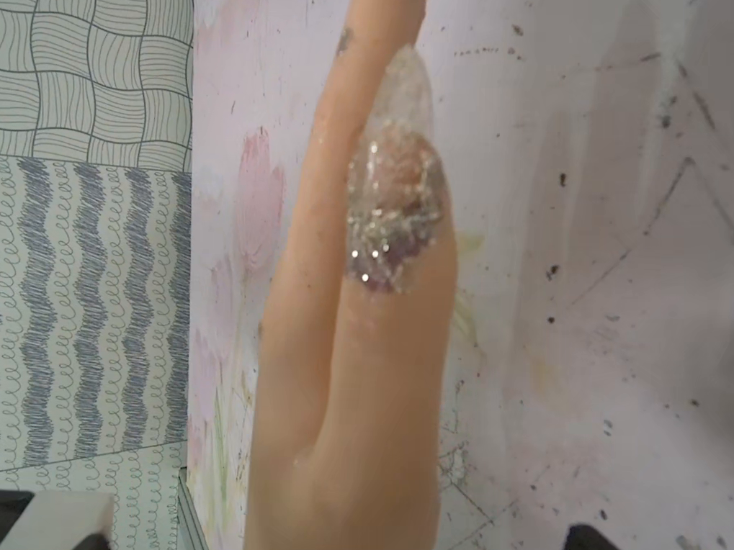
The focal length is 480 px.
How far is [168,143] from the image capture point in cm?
60.3

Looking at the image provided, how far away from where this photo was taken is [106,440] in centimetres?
61.9

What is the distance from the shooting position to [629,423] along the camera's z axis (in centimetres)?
13.1

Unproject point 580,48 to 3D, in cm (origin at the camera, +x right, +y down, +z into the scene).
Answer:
(5.9, -5.9, 14.2)

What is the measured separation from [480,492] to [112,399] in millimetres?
585

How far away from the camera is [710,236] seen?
0.115 metres

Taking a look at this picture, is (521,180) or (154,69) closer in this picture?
(521,180)

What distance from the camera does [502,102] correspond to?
0.546 ft

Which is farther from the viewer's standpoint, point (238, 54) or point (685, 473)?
point (238, 54)

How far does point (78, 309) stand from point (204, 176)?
23.3cm

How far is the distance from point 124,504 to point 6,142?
0.461m

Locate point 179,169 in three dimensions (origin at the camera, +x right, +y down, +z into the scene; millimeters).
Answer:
(-246, -128, 616)

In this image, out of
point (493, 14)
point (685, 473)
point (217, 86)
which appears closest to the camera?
point (685, 473)

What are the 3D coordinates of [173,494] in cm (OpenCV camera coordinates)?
(-28.5, 29.9, 68.3)

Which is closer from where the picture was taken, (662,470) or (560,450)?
(662,470)

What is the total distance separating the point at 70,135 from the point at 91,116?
0.106 ft

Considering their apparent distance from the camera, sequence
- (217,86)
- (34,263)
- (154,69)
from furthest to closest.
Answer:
1. (154,69)
2. (34,263)
3. (217,86)

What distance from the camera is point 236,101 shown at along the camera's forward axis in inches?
16.66

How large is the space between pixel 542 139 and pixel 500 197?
0.022m

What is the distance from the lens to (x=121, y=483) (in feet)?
2.094

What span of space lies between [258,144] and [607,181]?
0.954 feet

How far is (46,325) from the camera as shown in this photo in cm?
56.0

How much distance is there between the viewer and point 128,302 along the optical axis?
607 mm
